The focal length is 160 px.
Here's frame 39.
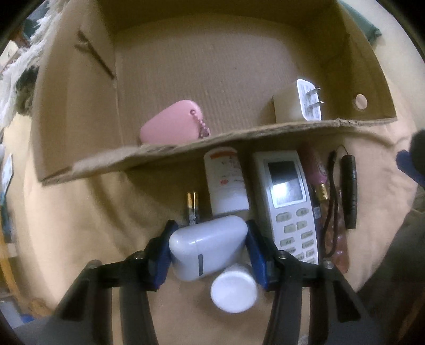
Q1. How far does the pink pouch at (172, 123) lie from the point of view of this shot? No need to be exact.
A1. roughly 113 millimetres

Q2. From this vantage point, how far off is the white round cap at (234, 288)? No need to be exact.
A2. roughly 77 millimetres

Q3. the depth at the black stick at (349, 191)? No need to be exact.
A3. roughly 130 millimetres

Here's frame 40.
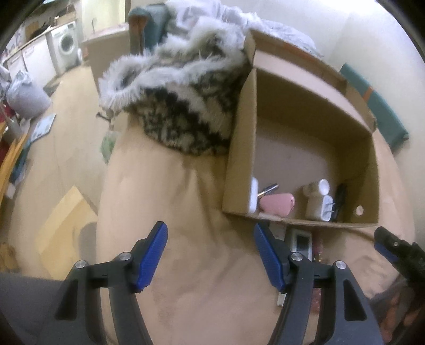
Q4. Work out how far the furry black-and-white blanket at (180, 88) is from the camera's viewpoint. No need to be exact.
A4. roughly 220 millimetres

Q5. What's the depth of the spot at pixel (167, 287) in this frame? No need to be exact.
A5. roughly 165 millimetres

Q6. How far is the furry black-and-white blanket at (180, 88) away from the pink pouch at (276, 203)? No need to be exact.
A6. roughly 229 millimetres

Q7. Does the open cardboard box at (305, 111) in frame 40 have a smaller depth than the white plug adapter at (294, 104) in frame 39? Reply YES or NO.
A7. NO

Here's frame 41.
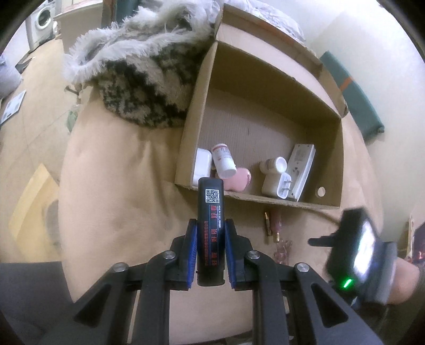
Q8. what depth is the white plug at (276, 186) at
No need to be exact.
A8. roughly 252 millimetres

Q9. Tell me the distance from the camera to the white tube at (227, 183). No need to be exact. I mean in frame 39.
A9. roughly 103 millimetres

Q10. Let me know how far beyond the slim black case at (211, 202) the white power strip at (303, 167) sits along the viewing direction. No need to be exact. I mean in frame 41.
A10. roughly 155 millimetres

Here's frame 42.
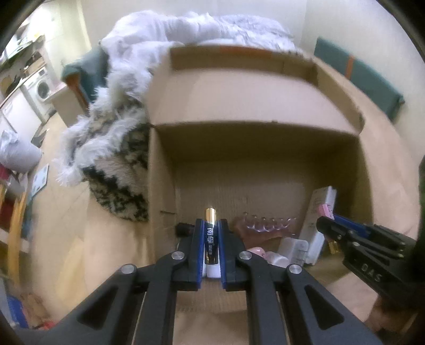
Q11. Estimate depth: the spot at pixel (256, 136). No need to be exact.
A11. roughly 182 millimetres

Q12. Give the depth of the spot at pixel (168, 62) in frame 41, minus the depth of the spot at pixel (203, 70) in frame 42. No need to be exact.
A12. -43 millimetres

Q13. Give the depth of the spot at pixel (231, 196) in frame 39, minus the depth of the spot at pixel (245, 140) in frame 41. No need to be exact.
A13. -175 millimetres

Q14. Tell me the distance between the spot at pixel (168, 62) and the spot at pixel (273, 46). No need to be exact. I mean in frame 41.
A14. roughly 240 millimetres

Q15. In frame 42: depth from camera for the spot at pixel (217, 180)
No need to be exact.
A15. roughly 247 millimetres

